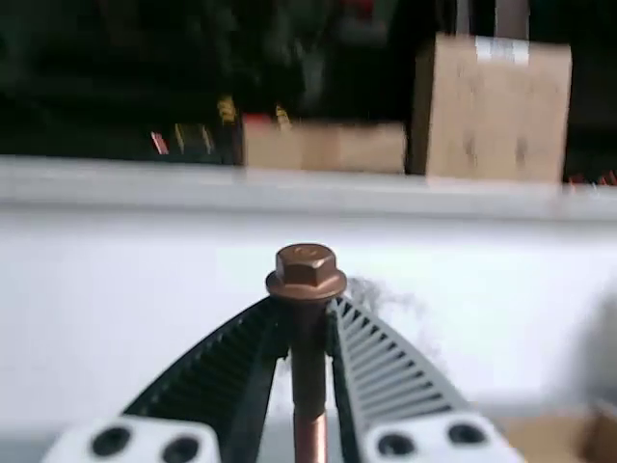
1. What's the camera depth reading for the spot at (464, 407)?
8.3 centimeters.
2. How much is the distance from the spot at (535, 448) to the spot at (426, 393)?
40.3 centimeters.
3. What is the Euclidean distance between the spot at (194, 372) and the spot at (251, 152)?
36.1 centimeters.
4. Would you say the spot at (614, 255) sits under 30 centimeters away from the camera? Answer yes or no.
No.
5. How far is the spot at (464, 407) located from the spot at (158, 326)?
41.2 centimeters.
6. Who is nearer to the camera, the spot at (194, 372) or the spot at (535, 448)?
The spot at (194, 372).
